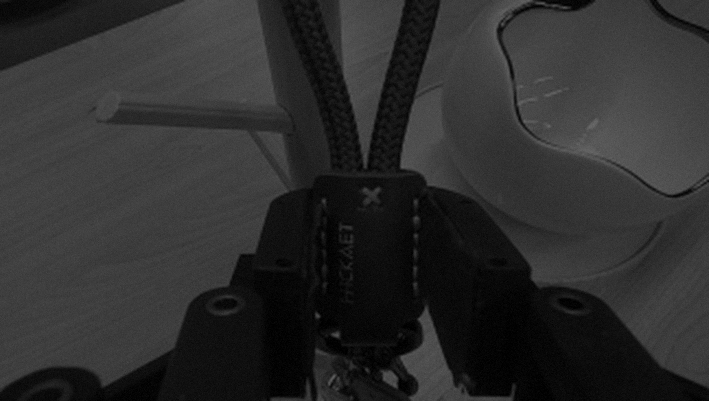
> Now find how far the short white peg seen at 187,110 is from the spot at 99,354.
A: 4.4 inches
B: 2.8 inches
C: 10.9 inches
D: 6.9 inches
D
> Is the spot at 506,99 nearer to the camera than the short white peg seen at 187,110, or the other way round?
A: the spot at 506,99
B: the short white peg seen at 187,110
B
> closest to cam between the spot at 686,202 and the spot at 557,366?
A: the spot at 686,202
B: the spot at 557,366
B
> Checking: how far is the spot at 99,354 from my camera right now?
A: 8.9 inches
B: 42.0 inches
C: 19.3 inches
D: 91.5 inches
A
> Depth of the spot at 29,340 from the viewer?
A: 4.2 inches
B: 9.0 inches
B
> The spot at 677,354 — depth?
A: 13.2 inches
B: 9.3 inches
B
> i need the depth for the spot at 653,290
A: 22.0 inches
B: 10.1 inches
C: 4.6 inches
B
